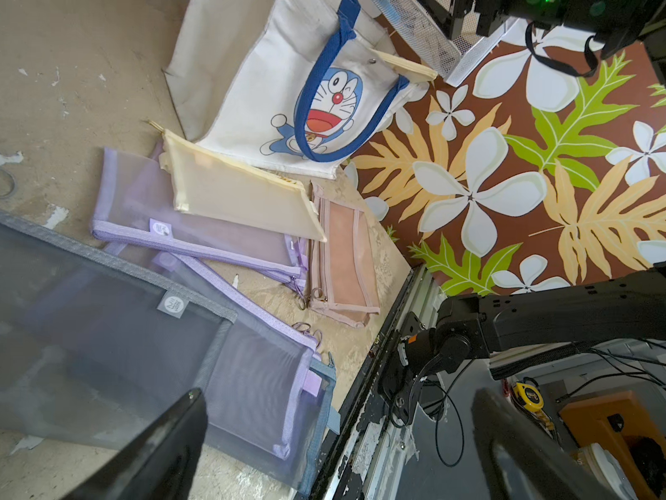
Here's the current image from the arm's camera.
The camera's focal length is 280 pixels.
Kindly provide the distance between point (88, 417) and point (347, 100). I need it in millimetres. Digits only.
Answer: 435
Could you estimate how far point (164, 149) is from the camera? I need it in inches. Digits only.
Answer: 12.8
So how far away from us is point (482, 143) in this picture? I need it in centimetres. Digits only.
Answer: 57.8
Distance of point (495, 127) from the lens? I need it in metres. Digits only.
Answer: 0.559
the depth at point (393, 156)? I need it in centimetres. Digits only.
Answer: 67.7
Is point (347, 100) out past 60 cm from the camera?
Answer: no
